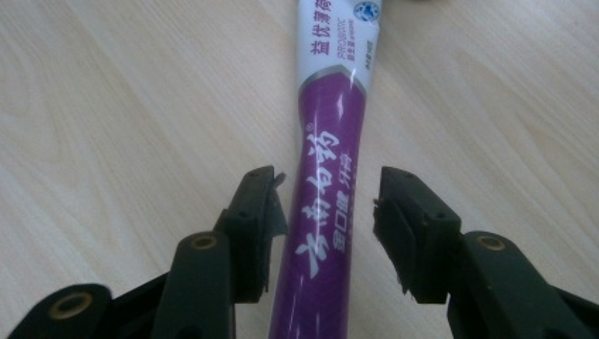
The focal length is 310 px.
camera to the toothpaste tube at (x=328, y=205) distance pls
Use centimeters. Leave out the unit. 9.6
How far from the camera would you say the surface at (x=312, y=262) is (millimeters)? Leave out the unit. 85
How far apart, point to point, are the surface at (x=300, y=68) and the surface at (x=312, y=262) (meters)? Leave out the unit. 0.090
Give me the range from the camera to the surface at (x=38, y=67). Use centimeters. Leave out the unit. 15.7
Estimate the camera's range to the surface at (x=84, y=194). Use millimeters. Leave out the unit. 144
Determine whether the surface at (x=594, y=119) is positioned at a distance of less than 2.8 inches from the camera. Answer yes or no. no
